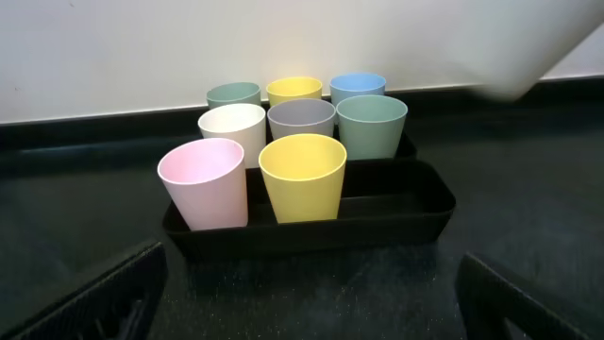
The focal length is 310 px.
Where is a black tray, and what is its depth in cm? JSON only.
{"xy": [397, 204], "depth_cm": 32.5}
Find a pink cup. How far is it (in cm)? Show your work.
Position in the image: (202, 166)
Edges: (199, 140), (206, 228)
Size in pixels = √((206 − 199)² + (228 − 140)²) = 88 px
Actual size ≈ 7.9 cm
Depth = focal length × actual size ÷ size in pixels = 310 × 7.9 ÷ 88 = 27.8 cm
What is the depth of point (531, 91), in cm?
48.2
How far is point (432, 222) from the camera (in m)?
0.257
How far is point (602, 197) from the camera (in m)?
0.312
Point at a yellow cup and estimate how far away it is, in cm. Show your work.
Position in the image: (303, 159)
Edges: (301, 134), (307, 220)
Size in pixels = √((307 − 301)² + (220 − 134)²) = 86 px
Actual size ≈ 7.9 cm
Depth = focal length × actual size ÷ size in pixels = 310 × 7.9 ÷ 86 = 28.5 cm
